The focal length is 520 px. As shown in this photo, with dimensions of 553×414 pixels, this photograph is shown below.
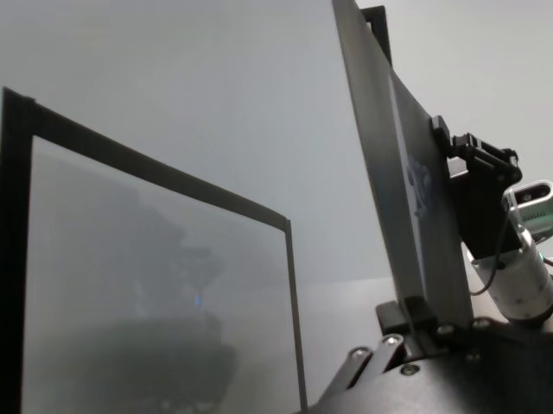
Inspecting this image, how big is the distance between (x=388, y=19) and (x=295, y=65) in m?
1.30

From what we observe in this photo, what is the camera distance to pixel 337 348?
1.857 feet

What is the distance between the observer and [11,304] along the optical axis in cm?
20.7

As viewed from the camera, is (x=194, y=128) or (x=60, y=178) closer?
(x=60, y=178)

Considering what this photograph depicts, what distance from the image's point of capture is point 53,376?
220 mm

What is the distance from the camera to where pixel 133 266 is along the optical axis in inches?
10.89

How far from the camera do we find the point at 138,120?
0.981ft

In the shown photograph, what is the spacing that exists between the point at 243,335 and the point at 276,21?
322 mm

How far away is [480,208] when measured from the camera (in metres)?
0.54

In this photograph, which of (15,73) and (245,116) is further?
(245,116)

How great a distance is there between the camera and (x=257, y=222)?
42.5 cm

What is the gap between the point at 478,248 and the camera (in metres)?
0.57

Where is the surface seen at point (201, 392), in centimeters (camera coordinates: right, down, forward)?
(-4.9, 10.7, 31.6)

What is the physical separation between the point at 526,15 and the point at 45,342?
1.65 metres

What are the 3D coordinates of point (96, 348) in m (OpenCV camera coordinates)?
(-0.087, 0.061, 0.245)

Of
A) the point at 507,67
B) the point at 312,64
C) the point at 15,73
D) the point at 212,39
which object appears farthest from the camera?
the point at 507,67

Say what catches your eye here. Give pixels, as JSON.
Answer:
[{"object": "poster", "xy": [406, 198]}]

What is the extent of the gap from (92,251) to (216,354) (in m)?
0.12
